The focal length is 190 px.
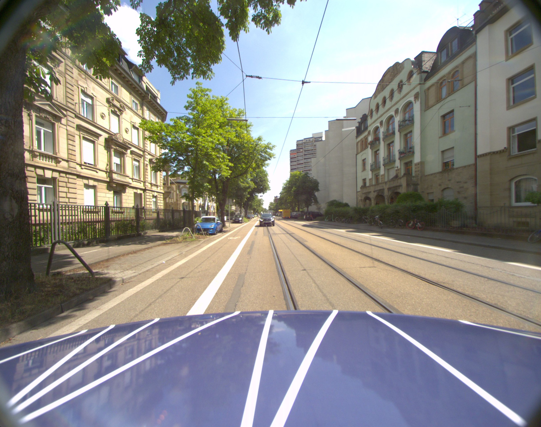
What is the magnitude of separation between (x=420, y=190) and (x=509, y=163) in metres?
7.13

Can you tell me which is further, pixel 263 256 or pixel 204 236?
pixel 204 236

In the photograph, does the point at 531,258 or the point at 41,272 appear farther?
the point at 531,258

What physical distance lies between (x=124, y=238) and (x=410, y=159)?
28214 millimetres

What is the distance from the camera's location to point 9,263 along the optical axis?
3.06 m

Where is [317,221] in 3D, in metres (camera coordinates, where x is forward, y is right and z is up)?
(32.28, 7.79, -1.07)

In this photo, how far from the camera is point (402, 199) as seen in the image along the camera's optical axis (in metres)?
17.2

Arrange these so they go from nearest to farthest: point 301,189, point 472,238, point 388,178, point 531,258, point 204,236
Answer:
point 531,258
point 472,238
point 204,236
point 388,178
point 301,189

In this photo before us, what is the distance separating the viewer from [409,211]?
15.1 metres

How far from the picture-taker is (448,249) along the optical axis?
8051mm

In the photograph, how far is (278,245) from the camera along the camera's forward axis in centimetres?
959

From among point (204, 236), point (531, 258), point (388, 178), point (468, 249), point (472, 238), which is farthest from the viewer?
point (388, 178)

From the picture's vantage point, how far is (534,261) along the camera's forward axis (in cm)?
603

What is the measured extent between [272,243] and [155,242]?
6.93 metres

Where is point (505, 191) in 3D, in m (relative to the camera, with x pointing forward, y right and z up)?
(13.79, 16.99, 1.77)

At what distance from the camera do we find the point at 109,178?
17.8m

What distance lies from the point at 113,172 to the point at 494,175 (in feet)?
105

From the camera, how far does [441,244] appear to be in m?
9.21

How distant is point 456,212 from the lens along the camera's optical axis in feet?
50.1

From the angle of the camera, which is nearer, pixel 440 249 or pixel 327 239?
pixel 440 249

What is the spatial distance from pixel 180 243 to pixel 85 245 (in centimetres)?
403

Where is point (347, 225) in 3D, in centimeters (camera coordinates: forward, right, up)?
(2248, 903, -114)

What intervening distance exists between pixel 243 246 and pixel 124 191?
58.1 ft
